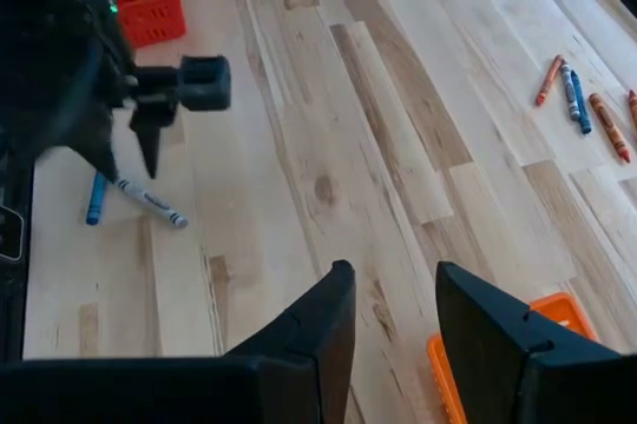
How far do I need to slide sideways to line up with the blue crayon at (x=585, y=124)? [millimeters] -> 226 millimeters right
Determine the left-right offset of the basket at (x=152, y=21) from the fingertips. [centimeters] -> 24.1 centimeters left
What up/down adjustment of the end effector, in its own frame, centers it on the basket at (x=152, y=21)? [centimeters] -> 10.4 centimeters up
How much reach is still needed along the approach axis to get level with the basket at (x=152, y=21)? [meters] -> About 0.356 meters
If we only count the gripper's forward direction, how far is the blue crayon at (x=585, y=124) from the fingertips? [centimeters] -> About 32.2 centimeters
